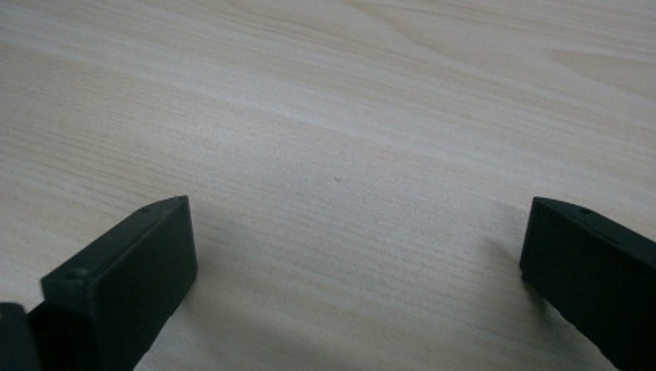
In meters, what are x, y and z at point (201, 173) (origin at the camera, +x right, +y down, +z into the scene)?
(-0.042, -0.004, 0.112)

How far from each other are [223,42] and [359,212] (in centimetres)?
9.2

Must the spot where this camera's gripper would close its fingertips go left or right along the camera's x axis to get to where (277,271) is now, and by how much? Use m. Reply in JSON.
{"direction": "left", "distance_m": 0.023}

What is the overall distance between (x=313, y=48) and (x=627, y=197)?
0.12 meters

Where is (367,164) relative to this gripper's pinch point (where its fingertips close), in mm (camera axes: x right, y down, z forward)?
(5, -13, 0)

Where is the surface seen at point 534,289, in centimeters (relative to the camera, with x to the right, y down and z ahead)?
(5.9, 3.0, 9.5)

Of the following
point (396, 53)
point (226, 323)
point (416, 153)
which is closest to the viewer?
point (226, 323)

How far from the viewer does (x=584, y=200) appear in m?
0.11

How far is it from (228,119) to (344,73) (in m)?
0.05

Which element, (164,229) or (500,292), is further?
(500,292)

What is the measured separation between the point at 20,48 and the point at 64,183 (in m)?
0.07

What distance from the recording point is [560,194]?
0.11 m

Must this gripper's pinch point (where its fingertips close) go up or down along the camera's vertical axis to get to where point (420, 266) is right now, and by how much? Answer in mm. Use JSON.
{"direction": "down", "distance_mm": 17}

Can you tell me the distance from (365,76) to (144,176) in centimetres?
8.7

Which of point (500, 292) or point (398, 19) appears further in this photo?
point (398, 19)

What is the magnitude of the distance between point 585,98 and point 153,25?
176mm

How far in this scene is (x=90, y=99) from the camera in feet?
0.41

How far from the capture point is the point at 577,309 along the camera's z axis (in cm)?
7.0

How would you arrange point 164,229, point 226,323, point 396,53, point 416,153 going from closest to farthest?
point 164,229 → point 226,323 → point 416,153 → point 396,53

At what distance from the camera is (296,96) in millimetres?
126

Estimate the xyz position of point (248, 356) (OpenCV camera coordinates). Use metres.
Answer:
(-0.021, 0.045, 0.088)

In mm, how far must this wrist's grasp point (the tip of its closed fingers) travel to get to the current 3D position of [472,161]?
43

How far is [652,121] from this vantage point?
0.12 metres

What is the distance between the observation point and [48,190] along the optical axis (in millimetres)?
109

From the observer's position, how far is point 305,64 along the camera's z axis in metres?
0.13

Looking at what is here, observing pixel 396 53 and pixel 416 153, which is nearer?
pixel 416 153

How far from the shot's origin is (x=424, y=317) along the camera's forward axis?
92 millimetres
